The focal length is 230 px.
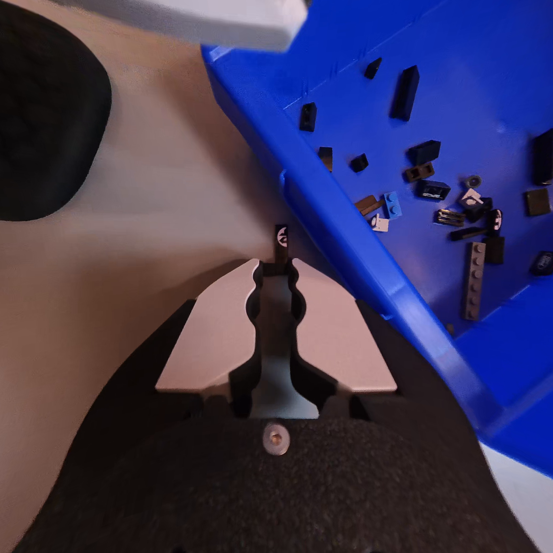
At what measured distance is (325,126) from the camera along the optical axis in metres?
0.151

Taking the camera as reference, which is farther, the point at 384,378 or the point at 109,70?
the point at 109,70

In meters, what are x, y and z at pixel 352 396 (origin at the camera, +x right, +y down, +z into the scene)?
(0.020, 0.032, 0.062)

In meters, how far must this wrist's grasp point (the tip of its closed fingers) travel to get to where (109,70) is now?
0.168

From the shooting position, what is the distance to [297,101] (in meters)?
0.152

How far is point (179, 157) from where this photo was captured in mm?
150

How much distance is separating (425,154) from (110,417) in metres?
0.196

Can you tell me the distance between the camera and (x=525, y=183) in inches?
5.91

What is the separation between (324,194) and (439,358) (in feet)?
0.270

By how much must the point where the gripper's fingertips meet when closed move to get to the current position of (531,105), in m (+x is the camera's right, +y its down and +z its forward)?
(0.170, -0.105, 0.010)

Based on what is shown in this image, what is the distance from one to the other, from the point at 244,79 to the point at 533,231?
0.635 ft

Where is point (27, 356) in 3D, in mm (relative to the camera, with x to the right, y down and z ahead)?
(-149, 48, 139)

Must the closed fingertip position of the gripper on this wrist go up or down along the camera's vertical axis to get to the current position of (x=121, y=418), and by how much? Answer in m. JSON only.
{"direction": "down", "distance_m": 0.043}

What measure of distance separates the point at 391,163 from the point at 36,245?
9.04 inches

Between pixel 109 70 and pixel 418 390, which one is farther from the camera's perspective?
pixel 109 70

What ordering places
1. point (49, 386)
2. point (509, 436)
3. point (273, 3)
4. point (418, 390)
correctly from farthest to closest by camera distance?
1. point (49, 386)
2. point (509, 436)
3. point (418, 390)
4. point (273, 3)

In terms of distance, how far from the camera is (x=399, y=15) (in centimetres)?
14.6

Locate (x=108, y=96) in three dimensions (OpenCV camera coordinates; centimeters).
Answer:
(-10.3, -11.1, 14.2)

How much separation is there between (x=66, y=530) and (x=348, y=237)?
105 mm

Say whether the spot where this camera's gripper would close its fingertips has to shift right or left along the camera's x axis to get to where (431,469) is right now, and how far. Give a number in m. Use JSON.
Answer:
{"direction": "right", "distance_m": 0.031}

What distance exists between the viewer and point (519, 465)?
14.1cm

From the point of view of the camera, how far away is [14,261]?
143mm

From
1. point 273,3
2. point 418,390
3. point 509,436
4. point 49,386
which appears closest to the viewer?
point 273,3

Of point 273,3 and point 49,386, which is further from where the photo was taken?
point 49,386

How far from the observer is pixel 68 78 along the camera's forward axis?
0.133 m

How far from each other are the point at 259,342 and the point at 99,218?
0.139 meters

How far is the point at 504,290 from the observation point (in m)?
0.146
